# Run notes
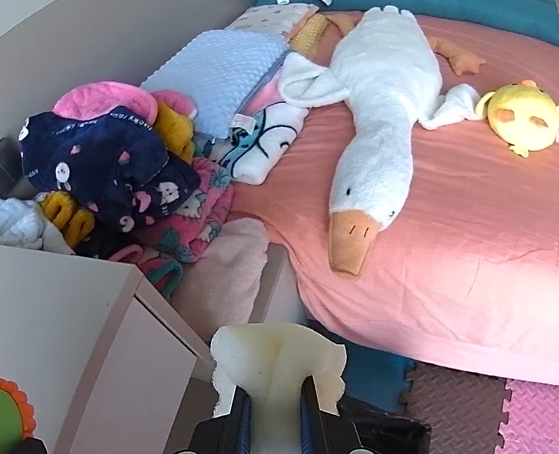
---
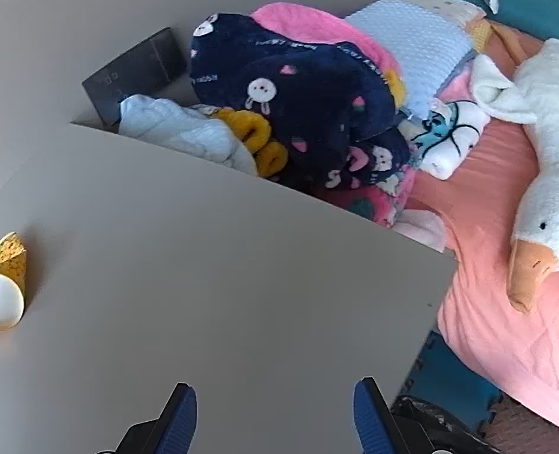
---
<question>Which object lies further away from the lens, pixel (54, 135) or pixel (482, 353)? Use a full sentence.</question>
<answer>Out of pixel (54, 135) and pixel (482, 353), the one further from the camera is pixel (482, 353).</answer>
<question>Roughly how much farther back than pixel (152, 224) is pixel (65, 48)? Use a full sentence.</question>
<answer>Relative to pixel (152, 224), pixel (65, 48) is further back by 10.7 cm.</answer>
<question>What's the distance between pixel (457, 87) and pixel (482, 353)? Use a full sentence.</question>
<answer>The vector from pixel (457, 87) to pixel (482, 353) has a length of 57.9 cm.</answer>
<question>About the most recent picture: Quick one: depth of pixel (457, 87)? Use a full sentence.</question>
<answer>The camera sees pixel (457, 87) at a depth of 68.6 cm.</answer>
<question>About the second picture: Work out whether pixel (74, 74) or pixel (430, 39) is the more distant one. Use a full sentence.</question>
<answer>Between pixel (74, 74) and pixel (430, 39), the more distant from the lens is pixel (430, 39).</answer>
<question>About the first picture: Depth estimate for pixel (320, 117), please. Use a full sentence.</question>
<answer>Relative to the camera, pixel (320, 117) sits at a depth of 84.9 cm.</answer>
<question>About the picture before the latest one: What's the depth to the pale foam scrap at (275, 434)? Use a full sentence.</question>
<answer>The pale foam scrap at (275, 434) appears at a camera distance of 9.3 cm.</answer>
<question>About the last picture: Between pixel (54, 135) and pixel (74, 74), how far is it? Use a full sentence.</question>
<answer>Going straight from pixel (74, 74) to pixel (54, 135) covers 8.8 cm.</answer>
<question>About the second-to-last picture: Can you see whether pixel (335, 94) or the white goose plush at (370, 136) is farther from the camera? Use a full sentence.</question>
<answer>Between pixel (335, 94) and the white goose plush at (370, 136), the one lying at greater depth is pixel (335, 94).</answer>
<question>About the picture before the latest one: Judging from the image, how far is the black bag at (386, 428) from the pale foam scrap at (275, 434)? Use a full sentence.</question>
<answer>The estimated distance from the pale foam scrap at (275, 434) to the black bag at (386, 428) is 71.1 cm.</answer>
